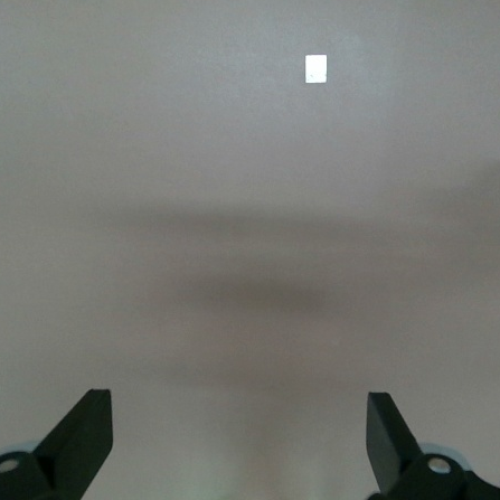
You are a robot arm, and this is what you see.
[INFO] gripper tip distance to the small white sticker @ (315, 63): 43 cm.
